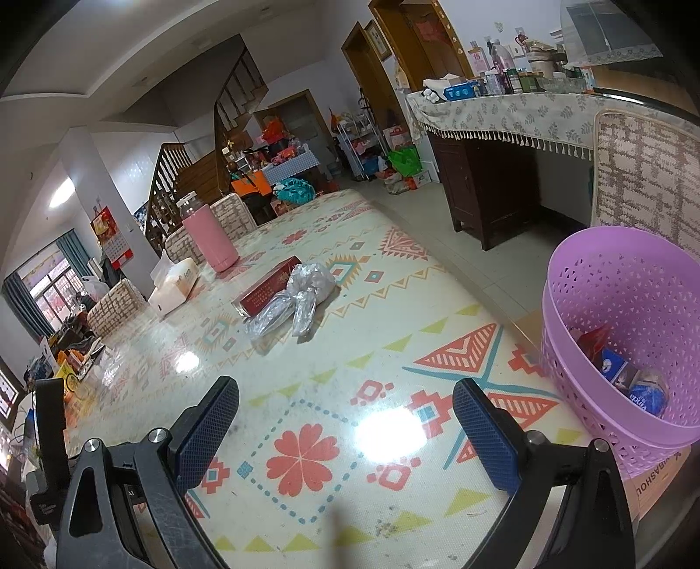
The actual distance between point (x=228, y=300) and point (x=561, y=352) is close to 0.426 m.
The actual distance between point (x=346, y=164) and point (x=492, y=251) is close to 3.329 m.
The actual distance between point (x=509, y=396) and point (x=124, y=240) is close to 3.258 m.
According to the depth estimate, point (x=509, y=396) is 0.129 m from the camera.
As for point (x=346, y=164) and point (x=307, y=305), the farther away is point (x=346, y=164).
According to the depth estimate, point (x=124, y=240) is 2.109 m from the camera.
